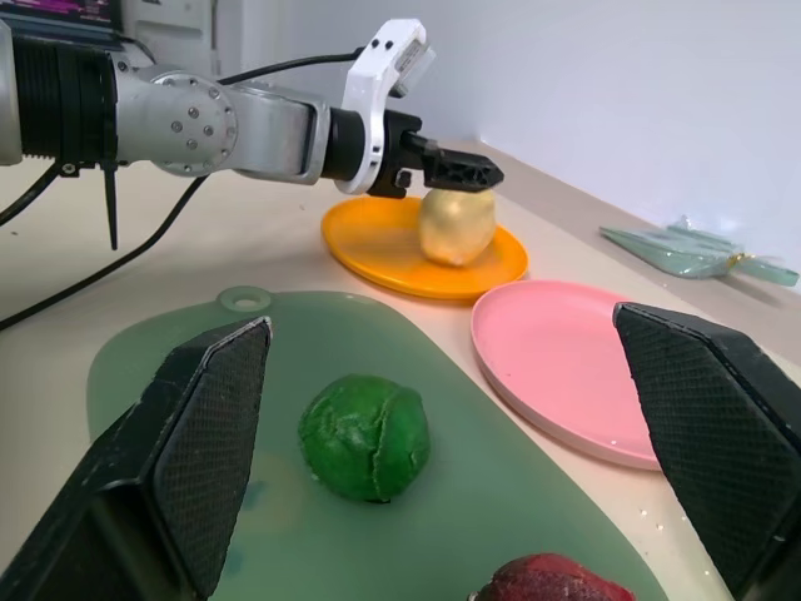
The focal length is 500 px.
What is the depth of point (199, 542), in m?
0.065
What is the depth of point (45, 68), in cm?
23.2
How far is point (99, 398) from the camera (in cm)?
26.0
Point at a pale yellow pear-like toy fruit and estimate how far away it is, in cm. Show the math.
Pixel: (457, 226)
Endpoints: (418, 227), (496, 227)
Size in the image = 496 - 418 = 78 px
Real size ≈ 7.1 cm
Depth = focal length × real size / size in the image = 500 × 7.1 / 78 = 45.5 cm
